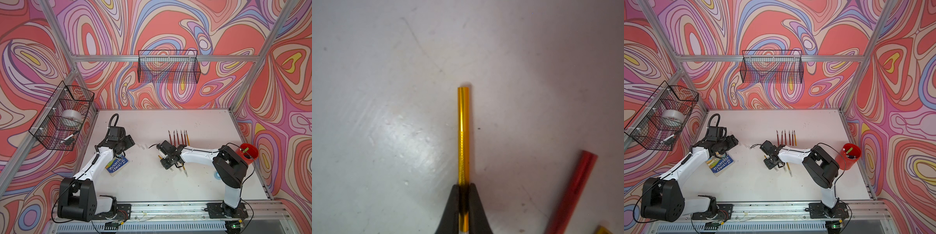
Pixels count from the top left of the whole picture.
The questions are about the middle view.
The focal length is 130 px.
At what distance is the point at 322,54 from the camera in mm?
87

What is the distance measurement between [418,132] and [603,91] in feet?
0.42

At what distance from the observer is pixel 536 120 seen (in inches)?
3.59

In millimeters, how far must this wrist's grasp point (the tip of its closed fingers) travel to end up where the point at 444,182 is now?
17

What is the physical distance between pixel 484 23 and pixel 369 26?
0.07 meters

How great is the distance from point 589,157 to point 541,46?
0.247 ft

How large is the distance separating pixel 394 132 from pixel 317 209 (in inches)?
3.53

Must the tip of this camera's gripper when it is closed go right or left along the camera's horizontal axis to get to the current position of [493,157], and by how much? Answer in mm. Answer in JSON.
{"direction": "right", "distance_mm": 19}

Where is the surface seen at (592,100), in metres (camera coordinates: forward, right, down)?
(0.089, 0.083, -0.011)

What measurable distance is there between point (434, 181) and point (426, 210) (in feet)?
0.08

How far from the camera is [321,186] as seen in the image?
9.9 centimetres

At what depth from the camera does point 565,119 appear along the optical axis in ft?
0.30

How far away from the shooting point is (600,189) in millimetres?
96

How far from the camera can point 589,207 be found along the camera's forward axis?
0.320ft

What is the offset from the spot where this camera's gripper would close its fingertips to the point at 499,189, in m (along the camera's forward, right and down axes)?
(0.003, 0.025, 0.000)

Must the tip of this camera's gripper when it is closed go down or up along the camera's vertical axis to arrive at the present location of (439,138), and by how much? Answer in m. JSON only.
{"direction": "up", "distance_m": 0.036}

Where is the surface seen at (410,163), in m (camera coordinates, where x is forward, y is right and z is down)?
(0.096, -0.043, 0.032)

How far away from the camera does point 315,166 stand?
97 mm

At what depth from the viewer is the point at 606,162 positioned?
0.307ft

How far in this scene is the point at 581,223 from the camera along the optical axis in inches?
3.91

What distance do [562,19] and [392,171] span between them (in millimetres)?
152

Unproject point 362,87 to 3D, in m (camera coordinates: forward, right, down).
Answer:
(0.089, -0.074, -0.019)
